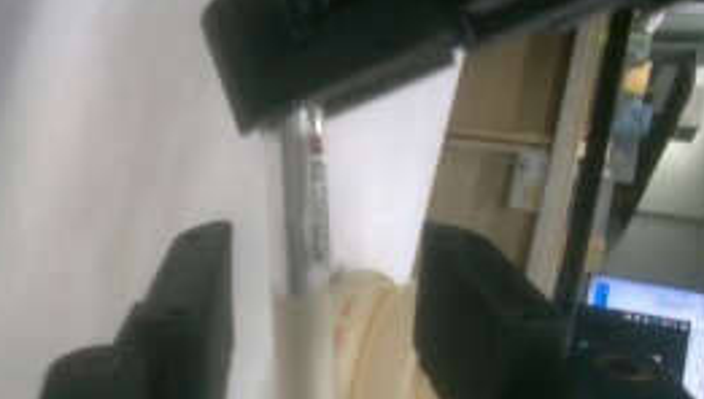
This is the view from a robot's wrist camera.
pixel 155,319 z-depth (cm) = 7
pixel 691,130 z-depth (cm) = 360
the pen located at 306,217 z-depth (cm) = 11
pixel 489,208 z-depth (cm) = 172
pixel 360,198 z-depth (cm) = 36
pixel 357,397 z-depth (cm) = 29
